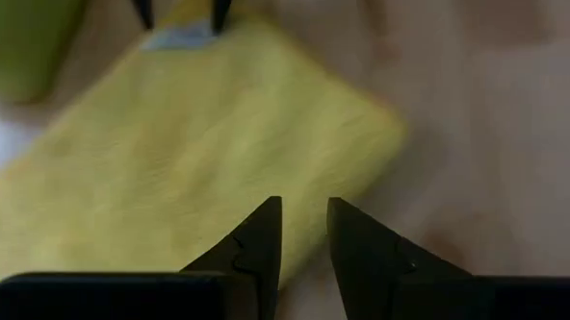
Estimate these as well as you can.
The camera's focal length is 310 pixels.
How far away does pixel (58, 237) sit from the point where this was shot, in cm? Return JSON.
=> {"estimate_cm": 15}
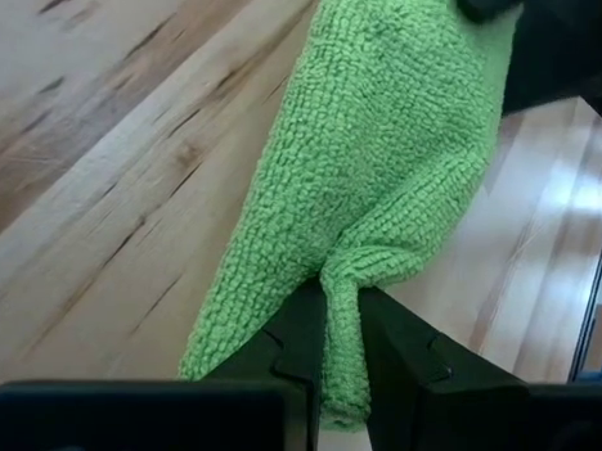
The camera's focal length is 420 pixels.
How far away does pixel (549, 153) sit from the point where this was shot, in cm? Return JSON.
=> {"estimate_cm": 22}
